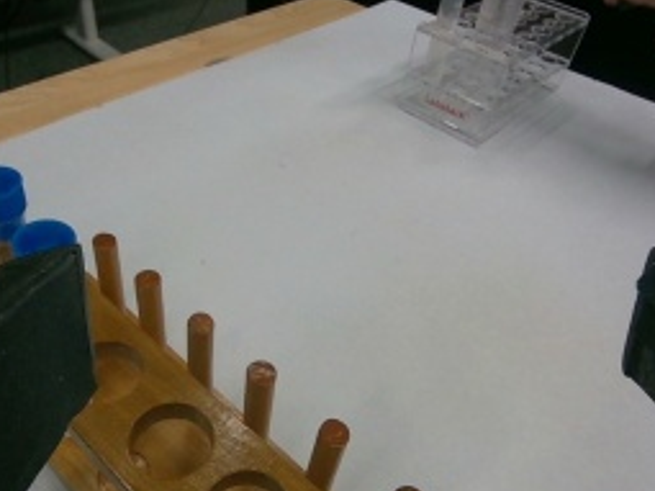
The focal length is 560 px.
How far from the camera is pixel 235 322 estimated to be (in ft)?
0.952

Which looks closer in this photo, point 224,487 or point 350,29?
point 224,487

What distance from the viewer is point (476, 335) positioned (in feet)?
1.006

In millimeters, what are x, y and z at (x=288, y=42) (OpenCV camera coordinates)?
(-39, -201, 553)

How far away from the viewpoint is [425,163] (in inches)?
16.67

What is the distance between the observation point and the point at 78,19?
66.79 inches

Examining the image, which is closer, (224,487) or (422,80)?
(224,487)

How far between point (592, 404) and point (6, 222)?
0.894 ft

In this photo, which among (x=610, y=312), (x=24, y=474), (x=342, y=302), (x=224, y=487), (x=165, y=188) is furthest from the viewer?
(x=165, y=188)

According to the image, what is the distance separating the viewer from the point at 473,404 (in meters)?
0.274

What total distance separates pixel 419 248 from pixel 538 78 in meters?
0.257

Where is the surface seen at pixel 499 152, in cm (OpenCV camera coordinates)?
(13.6, -7.3, 44.7)

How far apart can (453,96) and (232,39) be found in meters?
0.260

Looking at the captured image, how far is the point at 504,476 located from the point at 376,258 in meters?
0.140

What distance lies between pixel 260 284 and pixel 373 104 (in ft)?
0.762

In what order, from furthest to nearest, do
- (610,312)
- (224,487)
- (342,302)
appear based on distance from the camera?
(610,312)
(342,302)
(224,487)

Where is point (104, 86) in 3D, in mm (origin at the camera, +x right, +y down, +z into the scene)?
(-197, -140, 483)

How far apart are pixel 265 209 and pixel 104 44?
1.649 m

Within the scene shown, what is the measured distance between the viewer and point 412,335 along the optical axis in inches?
11.83

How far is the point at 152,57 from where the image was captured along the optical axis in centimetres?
53.3

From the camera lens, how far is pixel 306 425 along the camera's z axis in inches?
9.99

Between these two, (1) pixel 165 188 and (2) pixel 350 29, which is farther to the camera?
(2) pixel 350 29

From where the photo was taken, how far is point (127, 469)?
0.143 meters
